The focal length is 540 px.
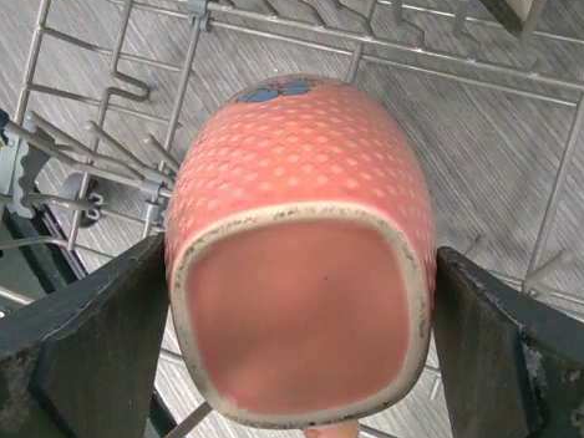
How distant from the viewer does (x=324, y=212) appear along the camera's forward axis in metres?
0.100

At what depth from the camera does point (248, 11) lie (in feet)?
0.965

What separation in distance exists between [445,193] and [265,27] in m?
0.143

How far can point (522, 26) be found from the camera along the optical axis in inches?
8.65

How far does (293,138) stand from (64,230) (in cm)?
29.6

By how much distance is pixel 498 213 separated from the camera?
0.943 feet

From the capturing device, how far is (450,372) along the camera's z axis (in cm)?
12.5

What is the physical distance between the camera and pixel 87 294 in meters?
0.103

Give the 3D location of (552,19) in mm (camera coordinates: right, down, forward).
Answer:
(136, -104, 270)

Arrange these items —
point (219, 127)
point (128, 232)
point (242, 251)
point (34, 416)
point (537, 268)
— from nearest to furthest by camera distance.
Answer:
point (34, 416), point (242, 251), point (219, 127), point (537, 268), point (128, 232)

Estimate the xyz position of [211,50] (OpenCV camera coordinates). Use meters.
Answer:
(-0.049, -0.103, 0.325)

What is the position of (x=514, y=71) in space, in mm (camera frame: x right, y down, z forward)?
(116, -77, 272)

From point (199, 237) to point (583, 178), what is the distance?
0.243 metres

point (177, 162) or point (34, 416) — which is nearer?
point (34, 416)

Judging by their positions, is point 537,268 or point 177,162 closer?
point 537,268

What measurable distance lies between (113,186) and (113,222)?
24mm

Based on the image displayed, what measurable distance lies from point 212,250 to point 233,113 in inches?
1.51

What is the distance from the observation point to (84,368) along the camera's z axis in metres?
0.092

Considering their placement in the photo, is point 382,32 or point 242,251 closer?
point 242,251

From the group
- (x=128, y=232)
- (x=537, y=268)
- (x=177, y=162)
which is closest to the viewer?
(x=537, y=268)

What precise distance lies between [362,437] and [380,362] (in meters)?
0.233

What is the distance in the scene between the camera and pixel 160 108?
13.30 inches

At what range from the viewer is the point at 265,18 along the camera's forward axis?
295mm
